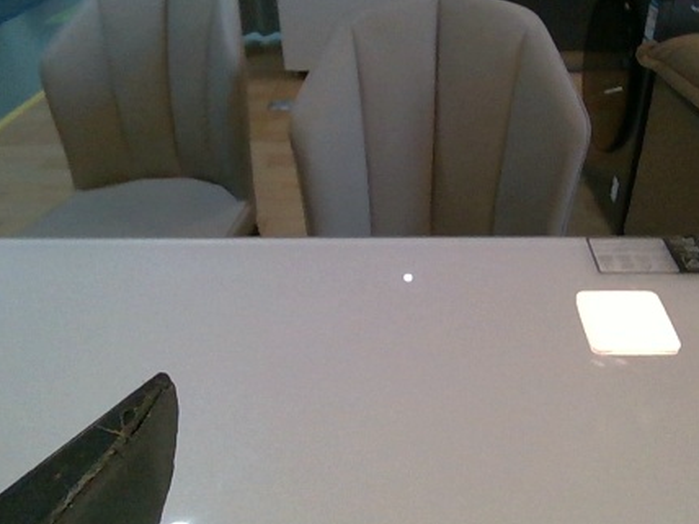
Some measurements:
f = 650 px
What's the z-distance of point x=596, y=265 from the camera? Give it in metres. Its depth is about 0.765 metres.
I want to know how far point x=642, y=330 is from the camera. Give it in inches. Depth: 25.7 inches.
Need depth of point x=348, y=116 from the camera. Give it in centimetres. Close to 100.8 centimetres.
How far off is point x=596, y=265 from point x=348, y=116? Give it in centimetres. ~44.8 centimetres
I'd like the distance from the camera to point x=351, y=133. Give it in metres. 1.015 metres, roughly.
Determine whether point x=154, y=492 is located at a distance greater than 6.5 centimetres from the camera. yes
